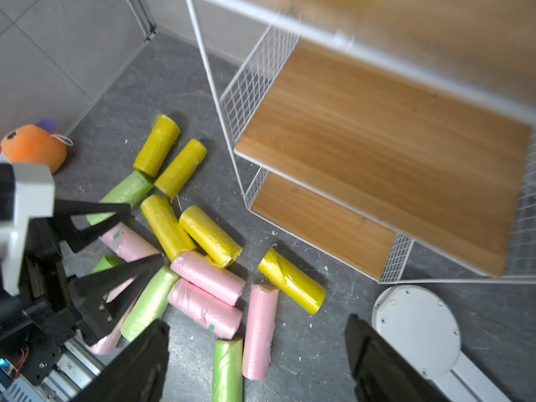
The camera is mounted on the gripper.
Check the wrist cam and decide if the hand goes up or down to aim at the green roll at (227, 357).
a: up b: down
b
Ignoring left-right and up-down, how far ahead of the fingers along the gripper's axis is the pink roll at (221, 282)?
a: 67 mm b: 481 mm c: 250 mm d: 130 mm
c
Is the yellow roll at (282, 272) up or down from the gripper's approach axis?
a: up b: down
b
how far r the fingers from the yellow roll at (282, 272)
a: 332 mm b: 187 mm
a
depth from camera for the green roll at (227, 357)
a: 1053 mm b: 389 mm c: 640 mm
b
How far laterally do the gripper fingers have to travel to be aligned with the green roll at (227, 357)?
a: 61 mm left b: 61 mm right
a
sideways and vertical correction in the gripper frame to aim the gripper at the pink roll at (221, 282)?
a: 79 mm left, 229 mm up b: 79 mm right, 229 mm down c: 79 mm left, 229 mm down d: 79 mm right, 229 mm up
c
